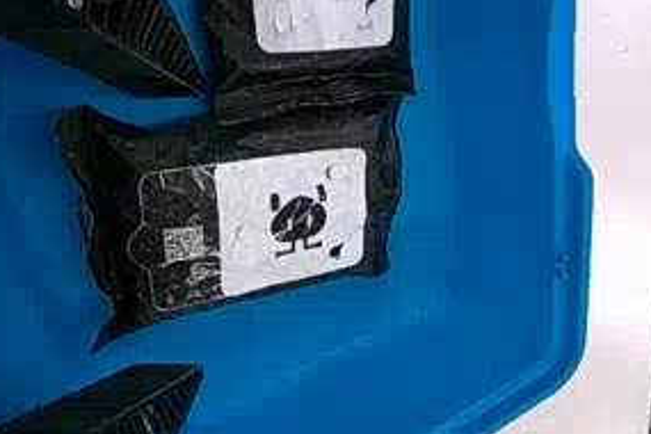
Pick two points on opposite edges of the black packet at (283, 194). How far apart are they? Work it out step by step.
Physical size ≈ 12.7 cm
Opposite edges: (87, 228), (400, 175)
Apparent size = √((400 - 87)² + (228 - 175)²) = 317 px
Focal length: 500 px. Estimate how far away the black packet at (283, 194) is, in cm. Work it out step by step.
Depth = focal length · physical size / apparent size = 500 · 12.7 / 317 = 20.0 cm
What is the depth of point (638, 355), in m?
0.446
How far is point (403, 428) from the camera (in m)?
0.234
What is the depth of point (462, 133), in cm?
24.6
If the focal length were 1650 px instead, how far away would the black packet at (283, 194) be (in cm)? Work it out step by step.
Depth = focal length · physical size / apparent size = 1650 · 12.7 / 317 = 66.1 cm
